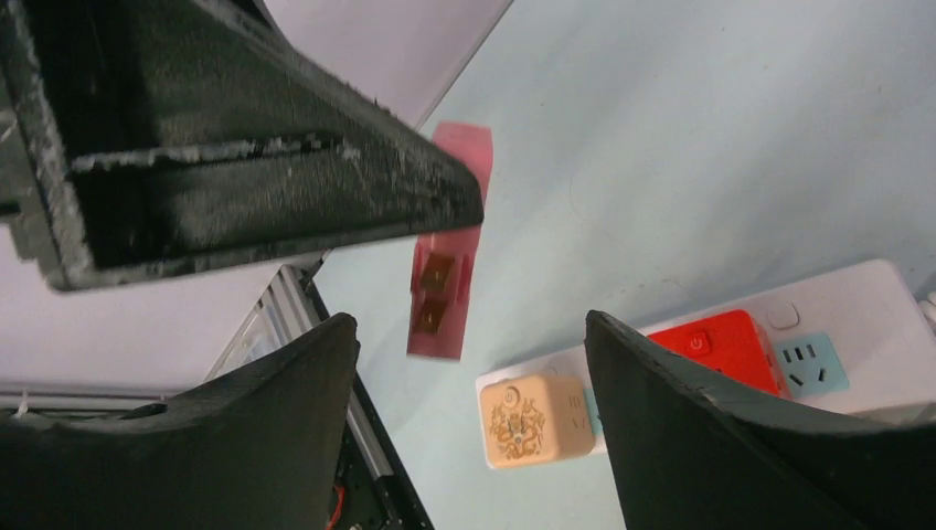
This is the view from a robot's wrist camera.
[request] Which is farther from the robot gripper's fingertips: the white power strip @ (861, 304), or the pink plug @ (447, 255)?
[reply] white power strip
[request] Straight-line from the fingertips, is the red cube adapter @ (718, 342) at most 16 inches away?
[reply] Yes.
